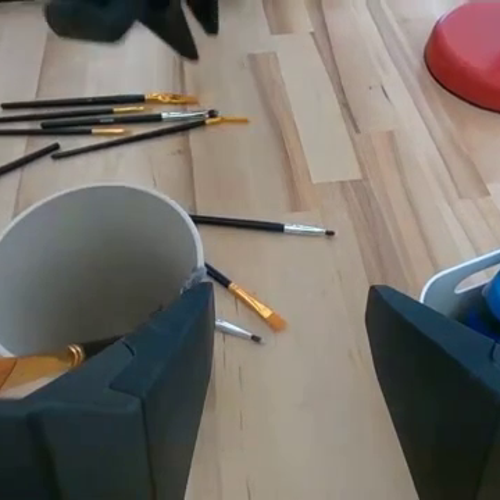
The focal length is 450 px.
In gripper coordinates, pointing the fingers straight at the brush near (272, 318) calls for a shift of 1mm right and 86mm down.
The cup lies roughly 147mm from the fingertips.
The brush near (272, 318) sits 182mm from the gripper's fingertips.
